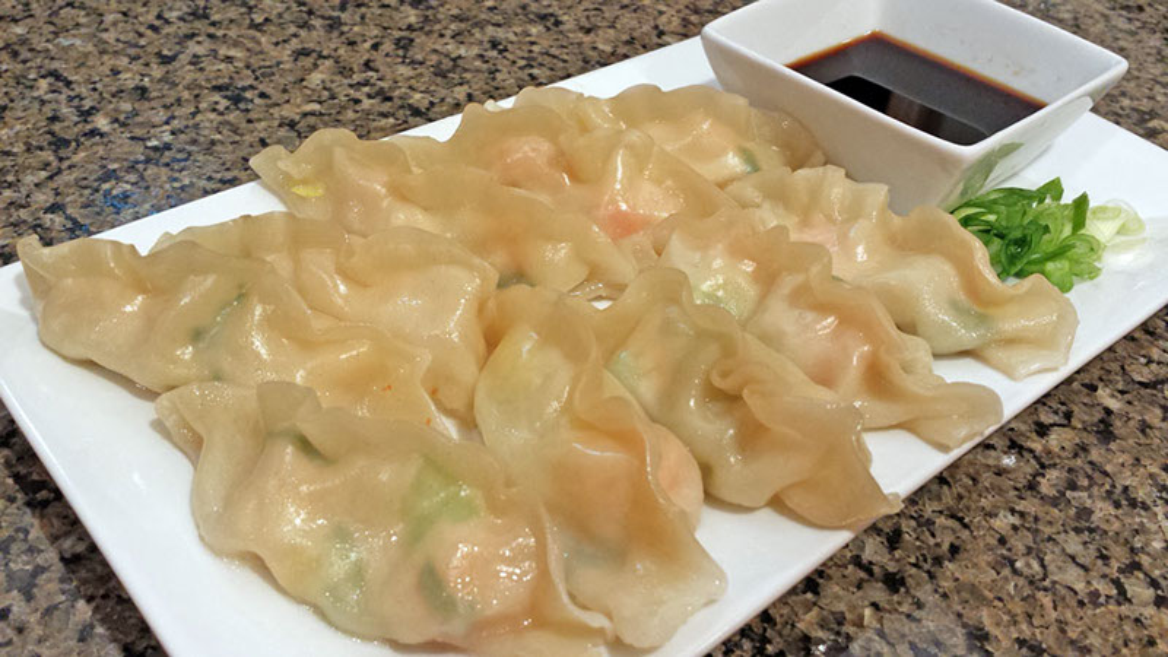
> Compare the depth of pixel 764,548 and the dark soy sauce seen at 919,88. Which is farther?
The dark soy sauce seen at 919,88
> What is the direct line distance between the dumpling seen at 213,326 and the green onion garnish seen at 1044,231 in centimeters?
About 19.5 centimeters
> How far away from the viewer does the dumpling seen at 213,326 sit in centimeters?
About 31.1 centimeters
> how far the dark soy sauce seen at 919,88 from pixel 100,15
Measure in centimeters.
About 25.7 centimeters
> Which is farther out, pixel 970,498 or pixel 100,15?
Pixel 100,15
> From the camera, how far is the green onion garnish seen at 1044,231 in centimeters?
About 35.4 centimeters
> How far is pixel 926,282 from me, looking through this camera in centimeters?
About 33.5 centimeters
